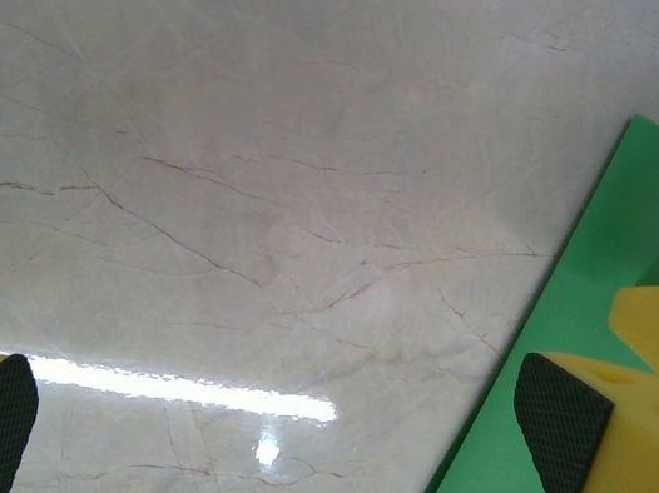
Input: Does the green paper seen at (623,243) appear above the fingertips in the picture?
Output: yes
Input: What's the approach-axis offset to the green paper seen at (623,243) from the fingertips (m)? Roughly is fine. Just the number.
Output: 0.11
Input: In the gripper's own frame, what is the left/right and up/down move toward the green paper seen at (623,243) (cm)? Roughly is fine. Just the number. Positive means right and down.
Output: [15, 4]
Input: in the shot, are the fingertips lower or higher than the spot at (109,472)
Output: higher
